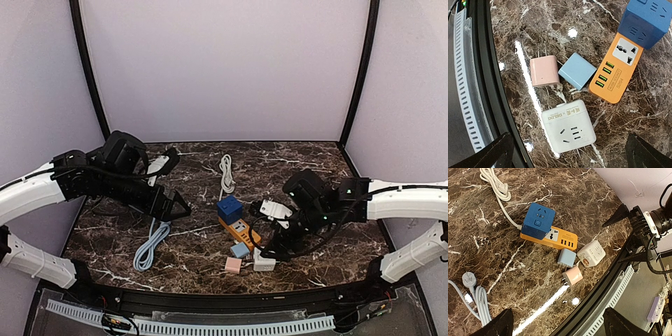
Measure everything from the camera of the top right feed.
**sideways and vertical correction to aim the gripper at the pink plug adapter seen at (x=543, y=71)?
A. left 3.9 centimeters and up 0.7 centimeters
B. right 3.9 centimeters and up 0.7 centimeters**
A. left 3.9 centimeters and up 0.7 centimeters

**From this vantage point, how far off is the light-blue adapter seen at (x=576, y=71)?
A. 5.7 centimeters
B. 10.5 centimeters
C. 19.2 centimeters
D. 35.3 centimeters**
C. 19.2 centimeters

**What vertical offset, in the gripper frame, lies between the blue cube socket seen at (x=646, y=17) and the gripper's approach axis?
A. down 9.1 centimeters
B. up 9.1 centimeters**
B. up 9.1 centimeters

**how to center the jaws on the orange power strip seen at (x=616, y=68)? left or right, up or down, how much
A. left 6.6 centimeters and up 1.6 centimeters
B. right 6.6 centimeters and up 1.6 centimeters**
B. right 6.6 centimeters and up 1.6 centimeters

**The light-blue adapter seen at (x=576, y=71) sideways from the fingers: how far?**
Right 0.9 centimeters.

